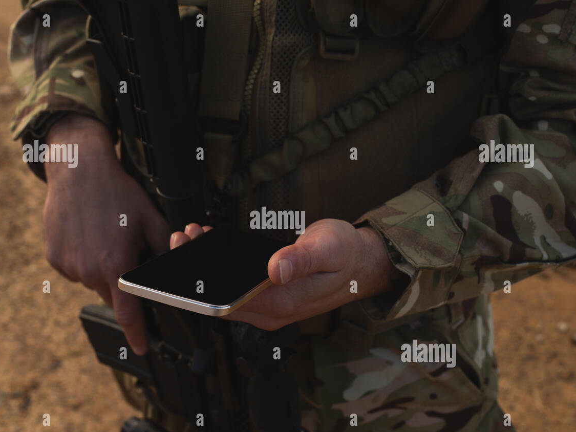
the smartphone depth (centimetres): 59.7
